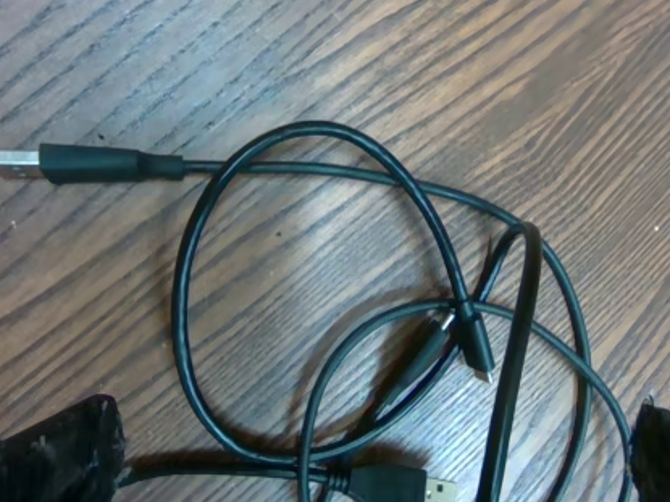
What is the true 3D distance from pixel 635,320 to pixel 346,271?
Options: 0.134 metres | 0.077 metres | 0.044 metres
0.134 metres
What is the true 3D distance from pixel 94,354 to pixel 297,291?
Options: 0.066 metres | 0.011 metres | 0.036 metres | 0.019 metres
0.066 metres
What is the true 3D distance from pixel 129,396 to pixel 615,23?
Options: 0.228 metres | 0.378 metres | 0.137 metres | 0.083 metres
0.228 metres
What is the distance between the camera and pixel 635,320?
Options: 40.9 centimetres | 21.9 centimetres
21.9 centimetres
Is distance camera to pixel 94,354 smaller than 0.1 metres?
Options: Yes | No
No
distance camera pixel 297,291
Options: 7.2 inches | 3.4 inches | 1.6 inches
7.2 inches
